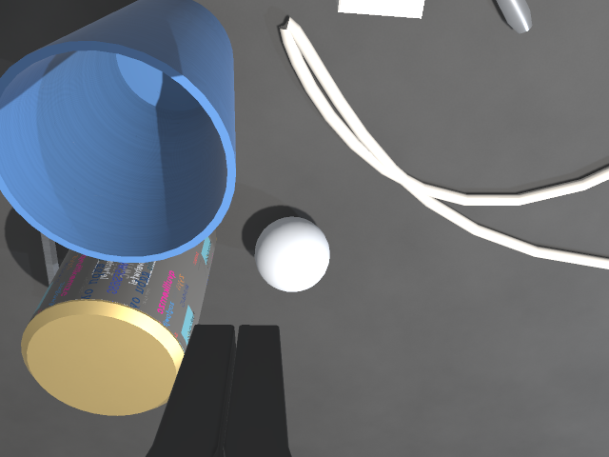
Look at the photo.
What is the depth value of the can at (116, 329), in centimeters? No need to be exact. 25
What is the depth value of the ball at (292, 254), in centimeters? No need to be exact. 32
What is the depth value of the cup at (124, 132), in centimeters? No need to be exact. 28
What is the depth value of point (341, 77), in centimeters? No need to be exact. 30
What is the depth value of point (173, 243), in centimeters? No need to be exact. 23
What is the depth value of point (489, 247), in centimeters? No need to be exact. 36
